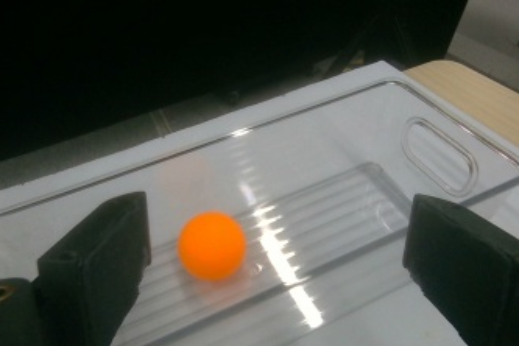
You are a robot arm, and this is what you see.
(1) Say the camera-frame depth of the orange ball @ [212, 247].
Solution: about 18.7 centimeters
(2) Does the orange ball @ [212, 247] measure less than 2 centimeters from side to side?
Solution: no
